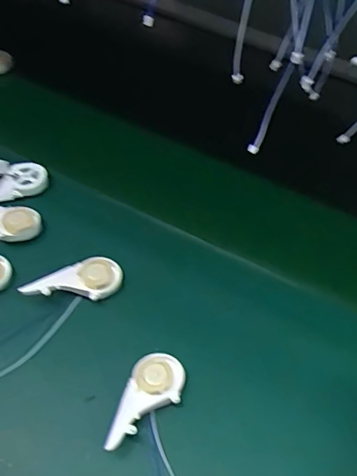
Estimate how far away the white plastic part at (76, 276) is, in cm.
47.7
